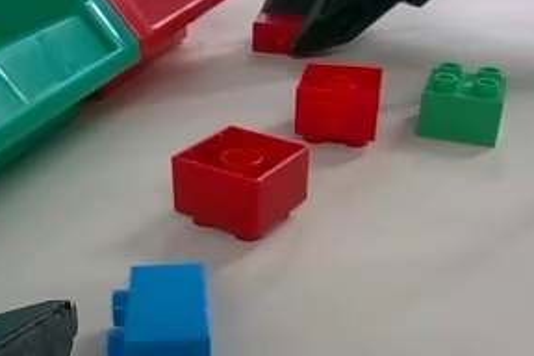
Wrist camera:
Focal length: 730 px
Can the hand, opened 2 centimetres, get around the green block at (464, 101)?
No
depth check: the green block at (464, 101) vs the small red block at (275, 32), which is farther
The small red block
